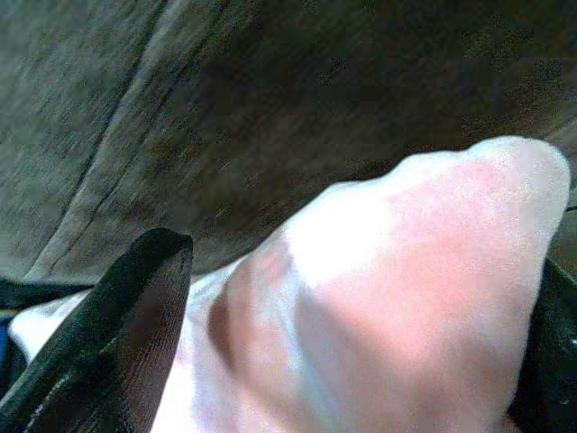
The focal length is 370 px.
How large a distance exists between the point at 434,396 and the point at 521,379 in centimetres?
1.8

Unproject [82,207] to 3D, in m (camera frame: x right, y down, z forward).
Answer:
(-0.062, -0.002, 0.109)

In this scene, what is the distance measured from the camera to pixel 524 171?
0.07 metres

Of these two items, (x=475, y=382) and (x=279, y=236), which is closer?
(x=475, y=382)

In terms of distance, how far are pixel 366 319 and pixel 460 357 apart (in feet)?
0.05

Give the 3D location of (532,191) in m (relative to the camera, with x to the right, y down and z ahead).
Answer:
(0.046, -0.004, 0.069)

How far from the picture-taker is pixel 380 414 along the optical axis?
0.06 m

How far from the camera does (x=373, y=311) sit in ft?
0.23

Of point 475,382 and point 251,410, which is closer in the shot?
point 475,382

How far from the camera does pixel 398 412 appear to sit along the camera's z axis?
0.205 feet

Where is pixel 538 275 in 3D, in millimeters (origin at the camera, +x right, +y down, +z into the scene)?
(44, 11, 64)

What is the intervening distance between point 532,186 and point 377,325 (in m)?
0.04

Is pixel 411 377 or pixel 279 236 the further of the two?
pixel 279 236

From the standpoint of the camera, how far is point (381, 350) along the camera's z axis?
6.5cm

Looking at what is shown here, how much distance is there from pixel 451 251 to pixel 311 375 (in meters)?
0.04

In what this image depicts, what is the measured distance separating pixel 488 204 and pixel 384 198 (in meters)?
0.02

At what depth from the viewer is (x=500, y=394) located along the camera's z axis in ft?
0.20

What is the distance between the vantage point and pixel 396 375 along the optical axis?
0.06 m

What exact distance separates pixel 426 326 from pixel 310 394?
3.2cm

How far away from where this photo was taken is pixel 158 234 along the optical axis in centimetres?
8.9

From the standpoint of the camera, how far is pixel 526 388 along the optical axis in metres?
0.07
